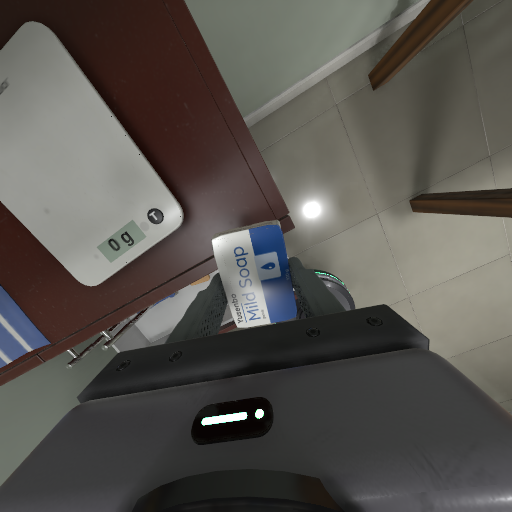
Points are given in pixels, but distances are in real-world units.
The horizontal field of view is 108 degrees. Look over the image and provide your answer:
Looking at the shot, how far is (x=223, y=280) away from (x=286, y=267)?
0.06 m

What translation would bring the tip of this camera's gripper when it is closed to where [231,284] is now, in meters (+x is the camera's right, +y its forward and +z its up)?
(-0.023, -0.024, -0.005)

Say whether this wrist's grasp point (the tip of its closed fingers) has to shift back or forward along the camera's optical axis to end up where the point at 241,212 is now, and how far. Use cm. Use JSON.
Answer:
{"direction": "forward", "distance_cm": 4.0}

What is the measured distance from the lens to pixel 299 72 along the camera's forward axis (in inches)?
29.52

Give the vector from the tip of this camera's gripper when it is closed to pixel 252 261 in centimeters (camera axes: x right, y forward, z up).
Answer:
(-0.5, -3.0, 1.5)

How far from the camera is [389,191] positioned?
1.02 m

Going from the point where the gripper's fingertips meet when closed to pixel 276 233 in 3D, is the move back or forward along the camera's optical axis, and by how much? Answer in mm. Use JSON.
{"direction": "back", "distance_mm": 37}

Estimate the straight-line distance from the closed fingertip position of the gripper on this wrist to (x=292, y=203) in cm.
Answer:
93.9

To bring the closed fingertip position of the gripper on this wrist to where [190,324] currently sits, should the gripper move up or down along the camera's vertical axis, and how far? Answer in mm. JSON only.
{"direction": "down", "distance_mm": 19}

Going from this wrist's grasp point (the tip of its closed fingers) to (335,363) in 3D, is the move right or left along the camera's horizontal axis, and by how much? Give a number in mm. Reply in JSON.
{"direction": "right", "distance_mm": 20}

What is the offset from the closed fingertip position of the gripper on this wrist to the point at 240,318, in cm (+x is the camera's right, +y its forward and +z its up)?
(-1.6, -1.4, -3.8)

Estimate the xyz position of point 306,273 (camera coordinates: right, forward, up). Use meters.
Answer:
(0.037, 0.135, -0.013)

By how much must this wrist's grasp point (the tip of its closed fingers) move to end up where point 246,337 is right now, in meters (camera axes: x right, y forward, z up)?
(-0.006, -0.116, -0.010)

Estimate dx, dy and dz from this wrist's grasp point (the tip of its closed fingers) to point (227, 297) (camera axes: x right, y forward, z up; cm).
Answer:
(-2.8, -2.0, -1.7)

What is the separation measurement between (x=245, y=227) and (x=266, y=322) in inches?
3.54

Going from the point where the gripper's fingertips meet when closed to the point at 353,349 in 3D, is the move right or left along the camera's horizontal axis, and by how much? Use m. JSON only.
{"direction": "right", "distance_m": 0.026}

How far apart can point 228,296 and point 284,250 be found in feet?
0.21

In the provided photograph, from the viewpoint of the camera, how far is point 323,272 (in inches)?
37.74

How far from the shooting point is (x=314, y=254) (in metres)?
1.12

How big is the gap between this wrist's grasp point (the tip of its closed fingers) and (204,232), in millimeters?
96
